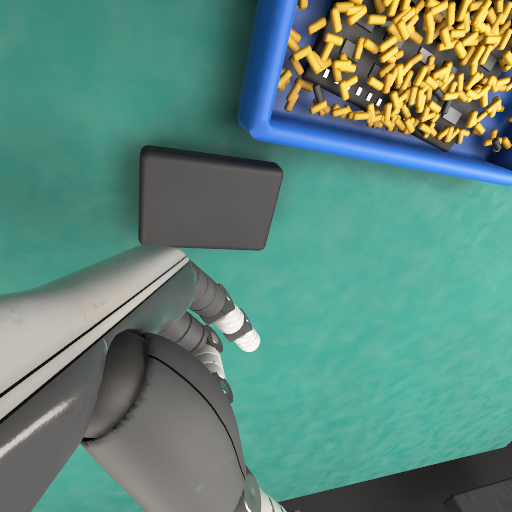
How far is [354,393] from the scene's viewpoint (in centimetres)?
70.2

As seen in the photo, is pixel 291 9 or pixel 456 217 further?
pixel 456 217

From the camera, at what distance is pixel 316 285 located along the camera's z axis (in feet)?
1.588

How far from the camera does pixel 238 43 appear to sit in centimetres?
28.7

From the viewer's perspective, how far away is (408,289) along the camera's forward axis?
549 mm

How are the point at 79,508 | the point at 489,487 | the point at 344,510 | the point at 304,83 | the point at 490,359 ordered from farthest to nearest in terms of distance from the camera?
the point at 344,510
the point at 489,487
the point at 490,359
the point at 79,508
the point at 304,83

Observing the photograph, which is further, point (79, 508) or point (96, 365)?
point (79, 508)

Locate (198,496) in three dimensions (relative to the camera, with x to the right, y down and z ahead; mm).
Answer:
(-18, 74, 98)

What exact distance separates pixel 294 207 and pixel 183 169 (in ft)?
0.518

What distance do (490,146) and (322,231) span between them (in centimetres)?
24.2

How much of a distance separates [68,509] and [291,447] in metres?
0.492

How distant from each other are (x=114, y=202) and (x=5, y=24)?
15.8cm

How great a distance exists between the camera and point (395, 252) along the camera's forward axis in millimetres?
490

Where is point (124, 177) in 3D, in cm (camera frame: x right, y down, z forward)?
(-13.5, -8.1, 32.5)

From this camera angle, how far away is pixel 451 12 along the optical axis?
286mm

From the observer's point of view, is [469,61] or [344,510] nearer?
[469,61]

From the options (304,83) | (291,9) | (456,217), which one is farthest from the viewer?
(456,217)

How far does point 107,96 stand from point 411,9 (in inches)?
11.04

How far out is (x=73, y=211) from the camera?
0.330m

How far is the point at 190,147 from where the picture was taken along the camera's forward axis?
32.5 centimetres

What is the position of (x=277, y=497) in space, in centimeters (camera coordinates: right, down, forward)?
(6.3, 70.7, 92.6)

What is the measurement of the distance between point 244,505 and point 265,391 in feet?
1.730

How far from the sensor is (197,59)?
285 millimetres
